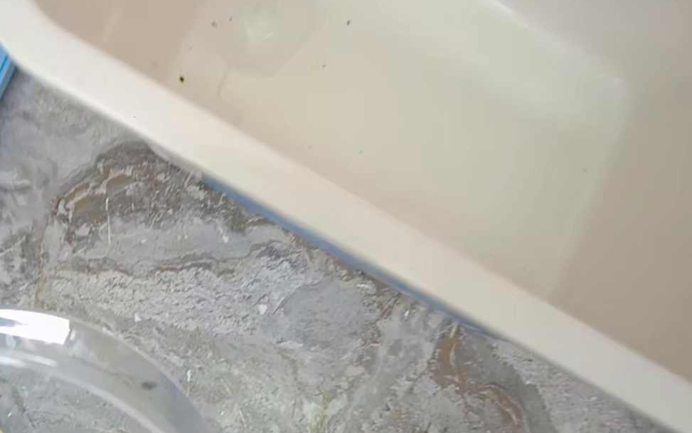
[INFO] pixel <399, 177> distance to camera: 31.9 centimetres.
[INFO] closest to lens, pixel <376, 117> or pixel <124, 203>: Pixel <124, 203>.
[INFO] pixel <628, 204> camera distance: 33.2 centimetres.
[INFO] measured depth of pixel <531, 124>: 35.1 centimetres.
